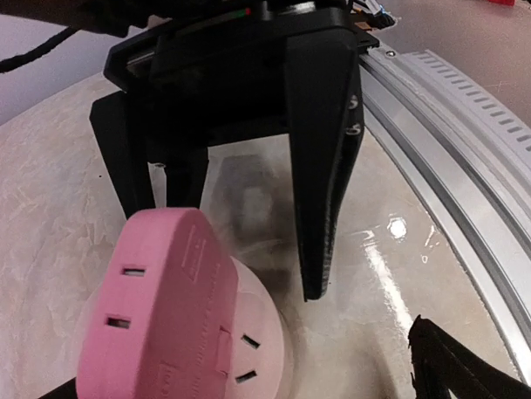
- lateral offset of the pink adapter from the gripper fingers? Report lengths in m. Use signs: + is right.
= -0.025
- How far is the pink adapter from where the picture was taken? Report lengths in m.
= 0.071
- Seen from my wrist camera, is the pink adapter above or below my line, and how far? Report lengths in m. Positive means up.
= 0.025
